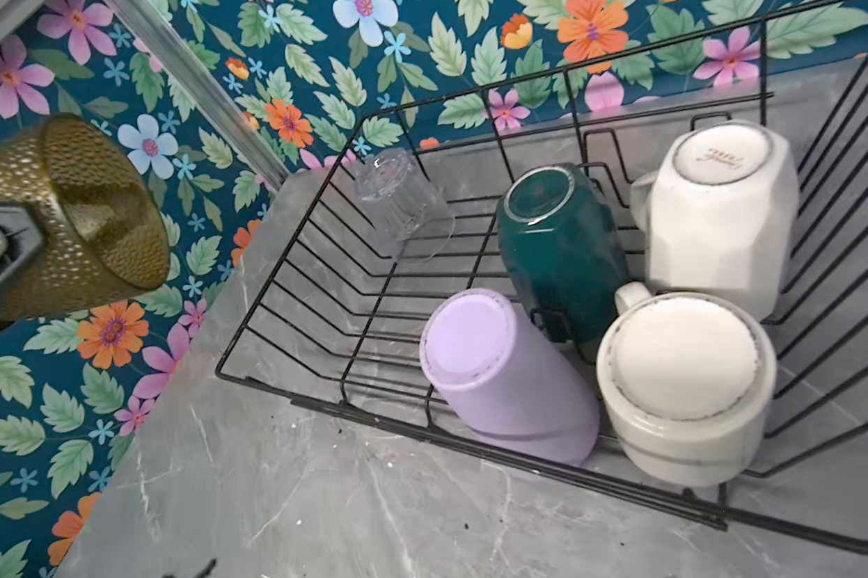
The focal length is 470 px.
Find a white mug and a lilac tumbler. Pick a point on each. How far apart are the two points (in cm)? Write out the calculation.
White mug: at (684, 352), depth: about 24.6 cm
Lilac tumbler: at (493, 366), depth: about 24.1 cm
Offset in the image plane: about 10.0 cm
Depth offset = 24.6 - 24.1 = 0.5 cm
Distance = sqrt(offset in the image plane^2 + depth offset^2) = sqrt(10.0^2 + 0.5^2) = 10.0 cm
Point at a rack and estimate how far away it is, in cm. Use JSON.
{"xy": [345, 303], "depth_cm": 58.4}
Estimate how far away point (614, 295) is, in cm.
33.0
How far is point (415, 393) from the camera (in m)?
0.456
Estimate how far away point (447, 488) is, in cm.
39.1
